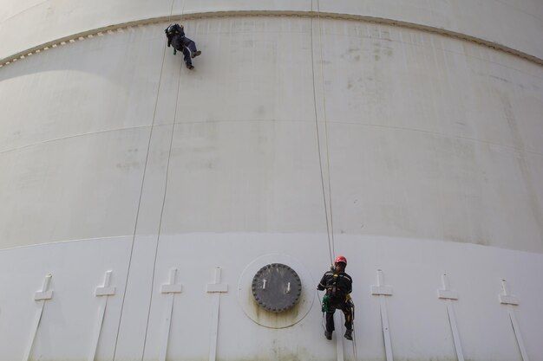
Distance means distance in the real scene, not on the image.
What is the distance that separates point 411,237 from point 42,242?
5571mm

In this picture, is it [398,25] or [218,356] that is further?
[398,25]

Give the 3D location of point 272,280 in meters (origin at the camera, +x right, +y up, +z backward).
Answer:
(0.02, -1.35, -6.64)

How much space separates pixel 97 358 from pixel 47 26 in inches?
289

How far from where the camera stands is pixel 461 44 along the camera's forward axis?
31.9 feet

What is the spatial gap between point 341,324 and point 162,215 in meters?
3.03

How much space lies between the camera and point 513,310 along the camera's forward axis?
690cm

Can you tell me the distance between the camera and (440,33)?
969 centimetres

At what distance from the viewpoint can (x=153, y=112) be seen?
8445 millimetres

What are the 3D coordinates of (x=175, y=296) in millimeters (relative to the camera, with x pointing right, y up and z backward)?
(-1296, -1571, -6691)

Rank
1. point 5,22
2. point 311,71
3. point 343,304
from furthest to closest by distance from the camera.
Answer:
point 5,22
point 311,71
point 343,304

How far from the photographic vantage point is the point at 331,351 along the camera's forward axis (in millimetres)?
6254

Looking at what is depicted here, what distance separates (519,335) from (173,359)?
15.1ft

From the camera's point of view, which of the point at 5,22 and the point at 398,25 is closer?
the point at 398,25

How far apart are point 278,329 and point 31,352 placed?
3344mm

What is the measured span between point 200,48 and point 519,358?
23.4 feet

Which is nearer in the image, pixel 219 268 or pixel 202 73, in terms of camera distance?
pixel 219 268

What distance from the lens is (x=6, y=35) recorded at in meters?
11.0

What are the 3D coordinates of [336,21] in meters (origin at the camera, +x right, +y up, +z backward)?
(1.24, 3.03, -9.41)

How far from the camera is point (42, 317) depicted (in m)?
6.86

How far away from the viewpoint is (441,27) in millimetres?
9703

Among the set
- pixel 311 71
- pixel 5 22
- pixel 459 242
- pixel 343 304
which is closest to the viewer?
pixel 343 304

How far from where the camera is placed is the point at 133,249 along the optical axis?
7.16m
